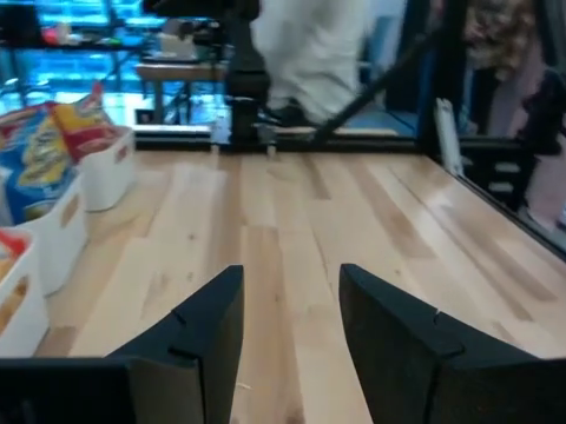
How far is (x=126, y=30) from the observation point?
3551 mm

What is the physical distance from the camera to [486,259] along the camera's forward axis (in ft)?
1.48

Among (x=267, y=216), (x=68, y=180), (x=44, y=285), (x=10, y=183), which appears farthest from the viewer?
(x=267, y=216)

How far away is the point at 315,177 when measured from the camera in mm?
652

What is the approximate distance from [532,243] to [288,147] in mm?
436

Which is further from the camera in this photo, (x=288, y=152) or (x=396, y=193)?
(x=288, y=152)

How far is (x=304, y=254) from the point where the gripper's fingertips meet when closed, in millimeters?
327

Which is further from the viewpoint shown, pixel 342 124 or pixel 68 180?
pixel 342 124

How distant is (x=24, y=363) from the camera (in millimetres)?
33

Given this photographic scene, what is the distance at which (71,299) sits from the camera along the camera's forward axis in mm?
339

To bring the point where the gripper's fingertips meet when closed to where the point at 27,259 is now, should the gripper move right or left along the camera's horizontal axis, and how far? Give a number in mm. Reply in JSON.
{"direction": "left", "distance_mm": 188}

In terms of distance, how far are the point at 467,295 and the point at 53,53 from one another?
4462mm

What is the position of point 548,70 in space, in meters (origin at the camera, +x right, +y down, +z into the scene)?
(0.509, -0.273, 0.767)

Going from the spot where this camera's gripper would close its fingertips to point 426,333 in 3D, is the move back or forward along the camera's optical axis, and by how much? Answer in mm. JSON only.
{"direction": "back", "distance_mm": 43}

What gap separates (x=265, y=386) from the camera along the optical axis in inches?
10.69

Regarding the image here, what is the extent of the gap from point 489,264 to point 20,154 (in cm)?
48.2

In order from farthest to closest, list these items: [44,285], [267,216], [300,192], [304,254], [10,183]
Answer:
[300,192]
[267,216]
[304,254]
[44,285]
[10,183]

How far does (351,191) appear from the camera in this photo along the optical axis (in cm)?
60.7

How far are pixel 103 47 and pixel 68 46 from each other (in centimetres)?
31.2

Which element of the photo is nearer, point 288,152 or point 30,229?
point 30,229

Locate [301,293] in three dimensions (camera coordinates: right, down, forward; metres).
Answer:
(0.017, 0.079, 0.370)

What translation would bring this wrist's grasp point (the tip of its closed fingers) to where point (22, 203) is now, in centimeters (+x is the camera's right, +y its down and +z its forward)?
(-21.8, -2.7, 19.0)

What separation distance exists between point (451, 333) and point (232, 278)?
5.0 cm

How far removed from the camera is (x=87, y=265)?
0.39 m

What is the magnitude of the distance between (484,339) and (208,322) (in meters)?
0.05

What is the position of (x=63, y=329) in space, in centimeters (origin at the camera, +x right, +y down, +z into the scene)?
(-18.5, 9.8, 30.5)

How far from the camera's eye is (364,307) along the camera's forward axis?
3.42 inches
